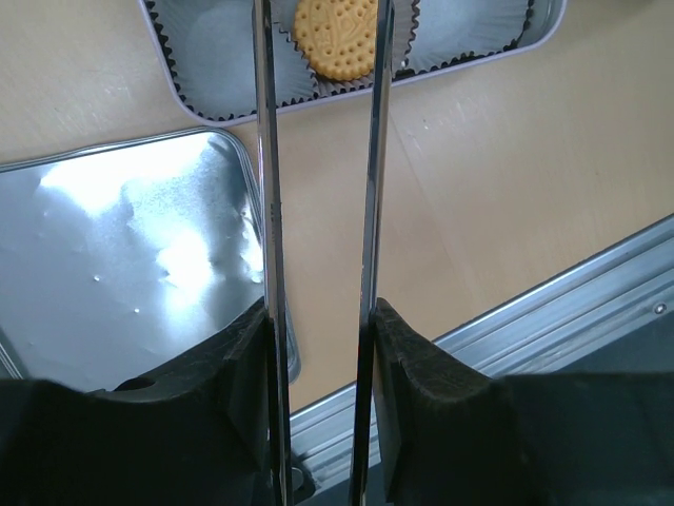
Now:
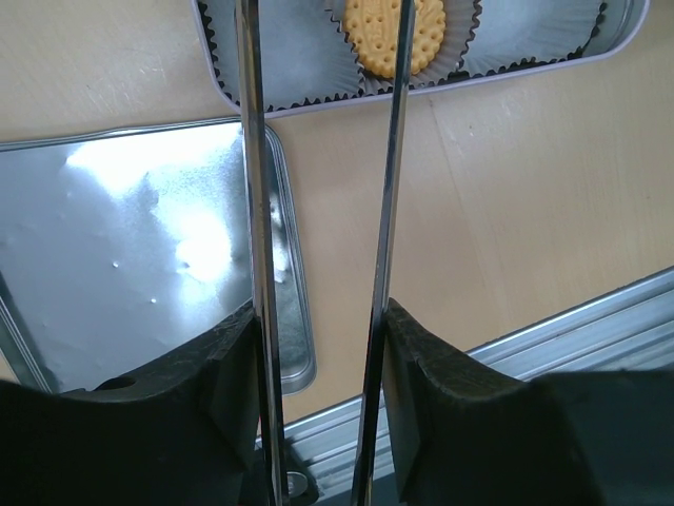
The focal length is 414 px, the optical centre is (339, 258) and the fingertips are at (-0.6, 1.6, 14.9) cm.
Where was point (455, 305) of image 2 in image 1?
[427, 291]
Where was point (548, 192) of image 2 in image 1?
[504, 176]
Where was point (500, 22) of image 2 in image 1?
[441, 22]
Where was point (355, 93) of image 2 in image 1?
[310, 96]
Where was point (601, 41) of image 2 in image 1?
[532, 33]
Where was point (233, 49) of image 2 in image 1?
[193, 63]
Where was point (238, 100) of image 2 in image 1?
[201, 111]
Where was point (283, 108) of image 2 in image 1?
[243, 115]
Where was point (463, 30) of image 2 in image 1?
[405, 30]
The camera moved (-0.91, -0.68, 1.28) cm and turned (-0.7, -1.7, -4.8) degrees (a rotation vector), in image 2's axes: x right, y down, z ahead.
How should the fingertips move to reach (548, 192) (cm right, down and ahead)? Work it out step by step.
Match in image 1: (504, 176)
Lens distortion: small
With the camera's turn undone = (504, 176) rotated by (0.7, 1.7, 4.8) degrees = (525, 185)
Disparity in x = 525 − 548 = -23 px
Pixels from centre = 525 − 339 = 186 px
Depth = (focal length × move right − pixels from centre × move ahead) / disparity = (414 × (-0.91) − 186 × 1.28) / (-23) = (-376.74 − 238.08) / (-23) = -614.82 / (-23) = 26.7 cm
Right of the camera = (x − centre x) × depth / focal length = (548 − 339) × 26.7 / 414 = 13.5 cm
Down from the camera = (y − centre y) × depth / focal length = (192 − 258) × 26.7 / 414 = -4.3 cm
From the fingertips = (right, down, depth) − fingertips = (13.5, -4.3, 26.7) − (-0.6, 1.6, 14.9) = (14.1, -5.9, 11.8) cm
Between the fingers? no
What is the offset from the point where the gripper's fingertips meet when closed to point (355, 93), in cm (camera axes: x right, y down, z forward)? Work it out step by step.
Match in image 1: (310, 96)
Lens distortion: small
With the camera's turn undone = (310, 96) rotated by (0.7, 1.7, 4.8) degrees = (336, 89)
Disparity in x = 336 − 355 = -19 px
Pixels from centre = 336 − 339 = -3 px
Depth = (focal length × move right − pixels from centre × move ahead) / disparity = (414 × (-0.91) − (-3) × 1.28) / (-19) = (-376.74 − (-3.84)) / (-19) = -372.9 / (-19) = 19.6 cm
Right of the camera = (x − centre x) × depth / focal length = (355 − 339) × 19.6 / 414 = 0.8 cm
Down from the camera = (y − centre y) × depth / focal length = (93 − 258) × 19.6 / 414 = -7.8 cm
From the fingertips = (right, down, depth) − fingertips = (0.8, -7.8, 19.6) − (-0.6, 1.6, 14.9) = (1.4, -9.4, 4.7) cm
Between the fingers? no
